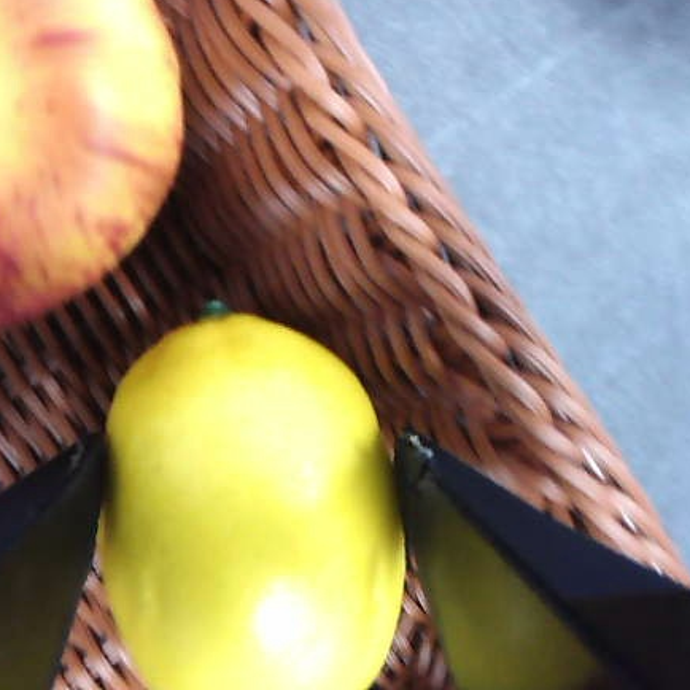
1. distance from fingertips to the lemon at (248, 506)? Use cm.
2.5
